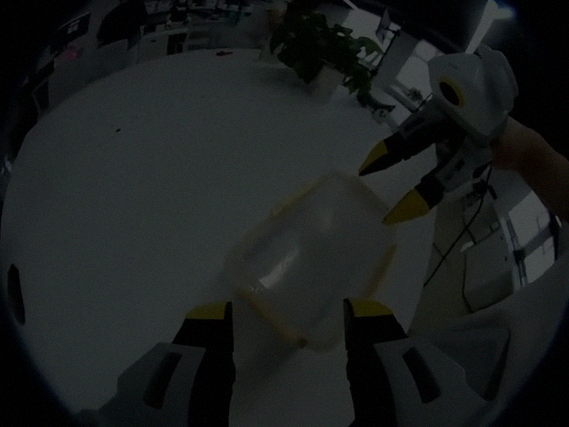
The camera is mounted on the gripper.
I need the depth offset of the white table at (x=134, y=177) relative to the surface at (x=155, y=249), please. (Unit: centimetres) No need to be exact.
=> 3
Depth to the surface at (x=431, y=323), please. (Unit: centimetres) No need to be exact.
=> 114
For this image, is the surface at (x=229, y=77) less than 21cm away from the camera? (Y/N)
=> N.
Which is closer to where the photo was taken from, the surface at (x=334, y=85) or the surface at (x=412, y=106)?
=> surface at (x=334, y=85)
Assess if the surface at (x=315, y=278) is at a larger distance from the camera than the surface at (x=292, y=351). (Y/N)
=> Y.
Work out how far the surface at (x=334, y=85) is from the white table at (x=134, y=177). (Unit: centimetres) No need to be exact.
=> 56
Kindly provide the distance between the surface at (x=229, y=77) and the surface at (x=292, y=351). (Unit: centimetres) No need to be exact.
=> 66
